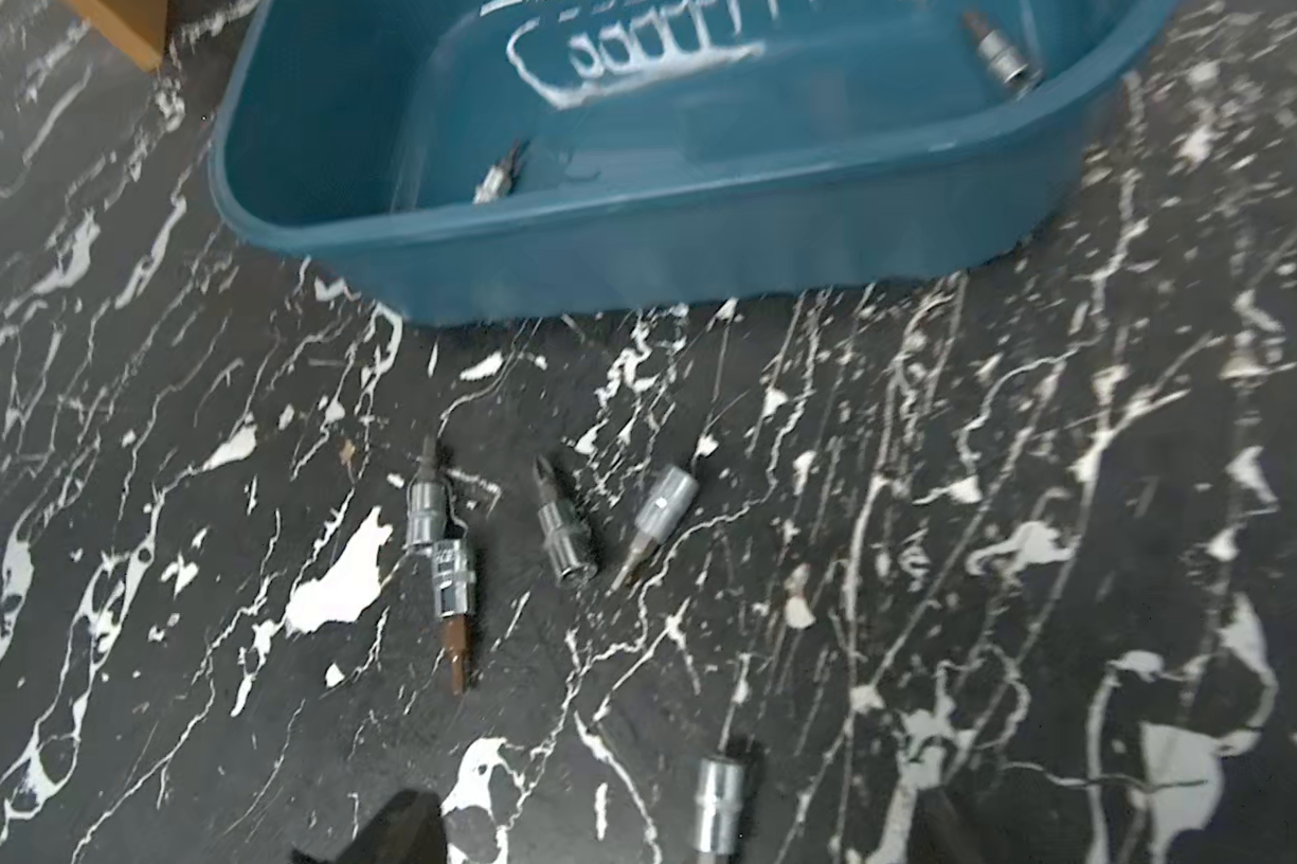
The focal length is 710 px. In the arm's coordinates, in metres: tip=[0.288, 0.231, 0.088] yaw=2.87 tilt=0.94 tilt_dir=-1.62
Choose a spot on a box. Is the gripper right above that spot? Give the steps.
Box: at (682, 249)
Spot straight below the gripper: (780, 806)
Error right in the picture ≈ -0.012 m
Error up in the picture ≈ 0.116 m
Picture right, in the arm's axes = (cos(yaw), sin(yaw)) = (cos(2.87), sin(2.87)) = (-0.963, 0.268)
Picture up, in the arm's axes = (-sin(yaw), cos(yaw)) = (-0.268, -0.963)
Move = error right × picture right + error up × picture up = -0.012 × (-0.963, 0.268) + 0.116 × (-0.268, -0.963) = (-0.020, -0.115) m
Target = tip + move = (0.288, 0.231) + (-0.020, -0.115) = (0.268, 0.116) m
Distance to move = √((-0.020)² + (-0.115)²) = 0.117 m
Lined up (within 0.02 m)? 0.117 ≥ 0.02, so no
